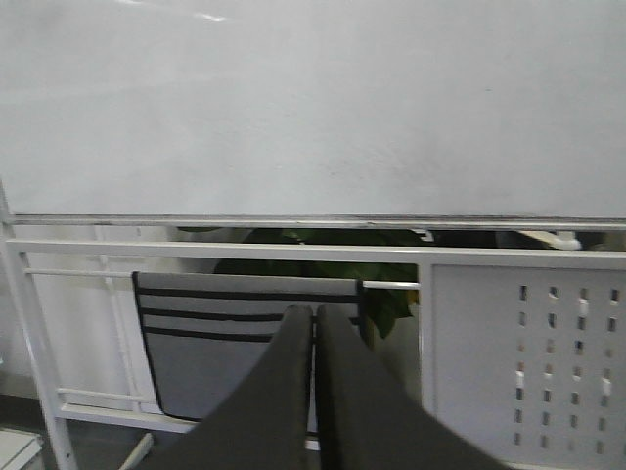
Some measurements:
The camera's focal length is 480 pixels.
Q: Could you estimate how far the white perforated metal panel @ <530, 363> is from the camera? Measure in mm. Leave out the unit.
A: 725
